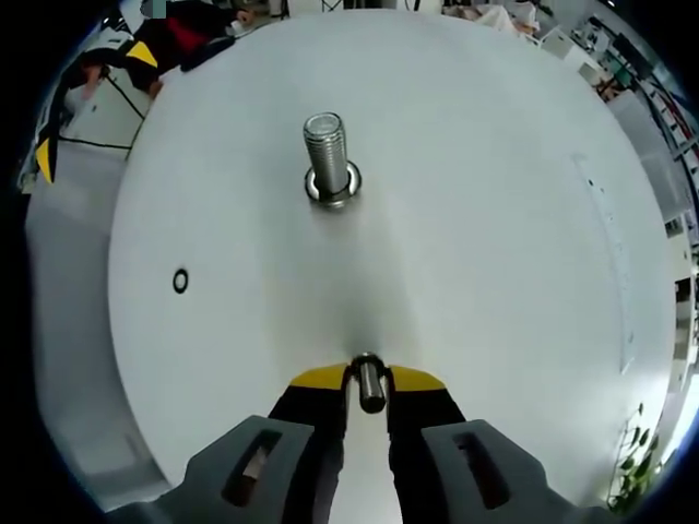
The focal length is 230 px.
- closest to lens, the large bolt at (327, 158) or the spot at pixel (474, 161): The large bolt at (327, 158)
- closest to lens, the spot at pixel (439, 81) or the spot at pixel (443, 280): The spot at pixel (443, 280)
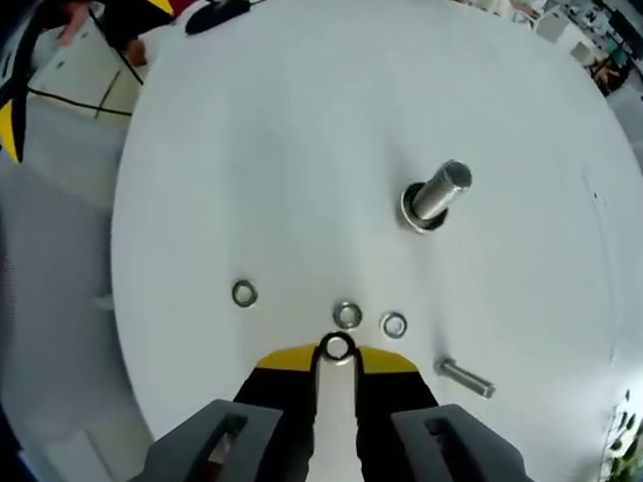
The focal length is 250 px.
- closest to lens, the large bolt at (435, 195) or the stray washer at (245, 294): The large bolt
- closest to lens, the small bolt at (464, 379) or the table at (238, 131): The small bolt
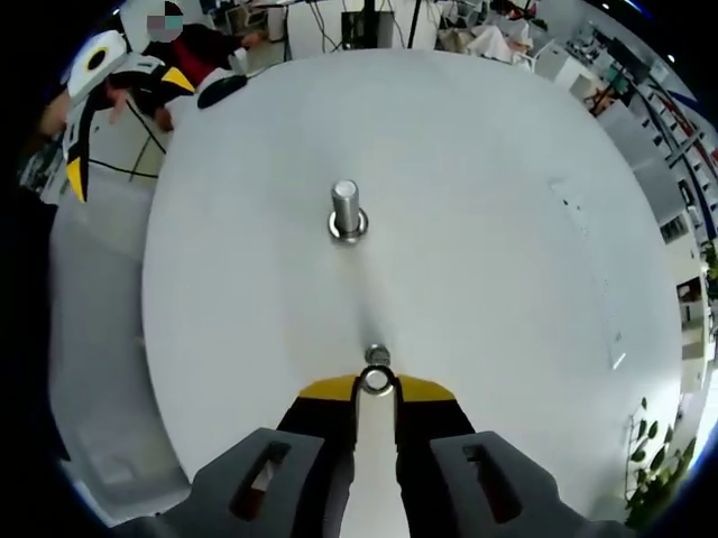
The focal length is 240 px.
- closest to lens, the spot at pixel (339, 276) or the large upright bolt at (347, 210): The large upright bolt at (347, 210)
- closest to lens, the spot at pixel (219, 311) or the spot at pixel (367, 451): The spot at pixel (367, 451)
